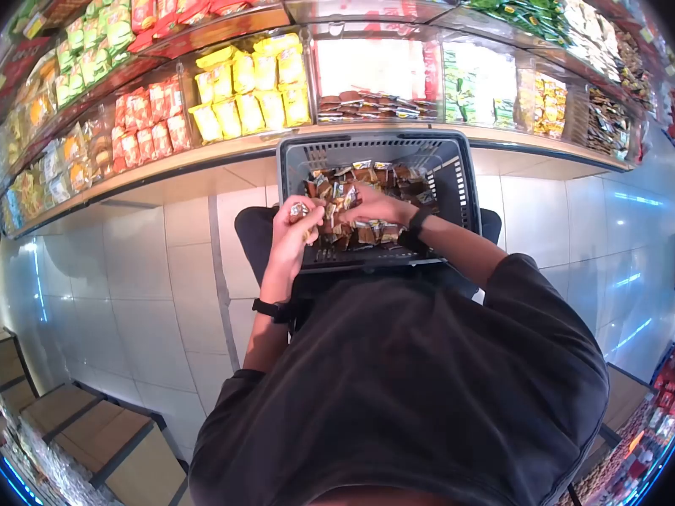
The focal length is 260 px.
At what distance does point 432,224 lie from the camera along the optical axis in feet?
1.486

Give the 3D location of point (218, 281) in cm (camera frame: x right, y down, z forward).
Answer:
(-57.5, 13.7, 116.2)

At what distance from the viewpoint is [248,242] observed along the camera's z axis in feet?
2.116

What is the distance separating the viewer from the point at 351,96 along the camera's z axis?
0.545 m

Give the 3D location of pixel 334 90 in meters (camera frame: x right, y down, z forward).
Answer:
(-0.004, -0.416, 0.570)

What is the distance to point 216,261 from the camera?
3.820ft

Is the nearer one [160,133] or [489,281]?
[489,281]

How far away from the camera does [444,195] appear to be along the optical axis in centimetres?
71.4

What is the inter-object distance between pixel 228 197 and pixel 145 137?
0.640 m

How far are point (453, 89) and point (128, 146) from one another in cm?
88.2

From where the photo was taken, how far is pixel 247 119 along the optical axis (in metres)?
0.515

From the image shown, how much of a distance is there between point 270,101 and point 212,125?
0.493 feet

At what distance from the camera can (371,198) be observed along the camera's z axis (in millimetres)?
535

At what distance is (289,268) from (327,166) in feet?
1.421

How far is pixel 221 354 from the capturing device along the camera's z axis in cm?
117.8

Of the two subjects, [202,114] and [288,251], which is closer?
[288,251]

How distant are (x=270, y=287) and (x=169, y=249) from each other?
1.065 metres

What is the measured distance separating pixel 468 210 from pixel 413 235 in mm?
227

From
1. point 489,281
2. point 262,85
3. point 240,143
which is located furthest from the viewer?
point 240,143

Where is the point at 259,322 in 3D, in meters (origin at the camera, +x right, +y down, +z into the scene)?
(-0.134, 0.120, 0.424)

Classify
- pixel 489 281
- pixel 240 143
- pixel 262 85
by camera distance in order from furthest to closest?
pixel 240 143, pixel 262 85, pixel 489 281

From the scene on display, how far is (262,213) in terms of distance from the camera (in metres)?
0.628

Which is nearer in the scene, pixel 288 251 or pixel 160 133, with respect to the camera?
pixel 288 251
